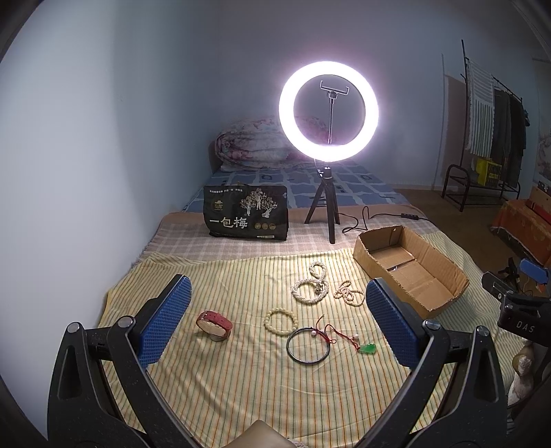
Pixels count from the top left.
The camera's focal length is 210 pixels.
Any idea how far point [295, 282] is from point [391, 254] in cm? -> 26.3 centimeters.
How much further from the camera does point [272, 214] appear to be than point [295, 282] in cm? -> 12.5 centimeters.
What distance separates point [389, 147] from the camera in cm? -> 172.2 centimeters.
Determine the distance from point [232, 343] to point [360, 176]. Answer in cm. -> 115.0 centimeters.
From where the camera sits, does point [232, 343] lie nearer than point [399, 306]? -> No.
